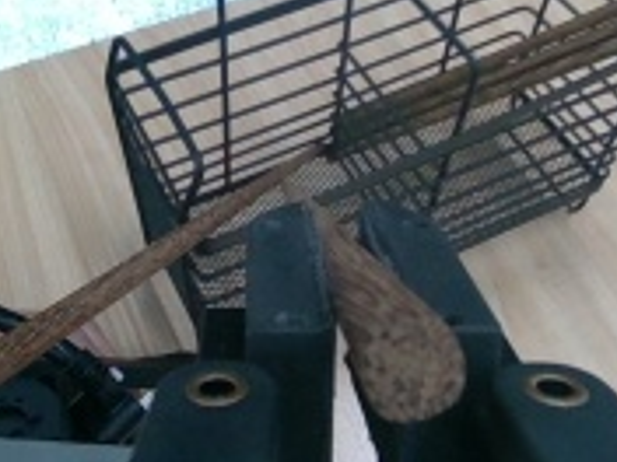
range delta the point at (408, 29) minus the point at (615, 344):
4.4 inches.
the point at (184, 26) to the point at (201, 449) straight line:
16.9 inches.
depth order the point at (562, 148) vs the point at (520, 460) - farther:
The point at (562, 148).
camera-nearest of the point at (184, 26) and the point at (106, 372):
The point at (106, 372).
direct distance the point at (520, 460)–the point at (615, 344):
12.3 inches.
the point at (201, 449) depth (from camera):
2.5 inches.
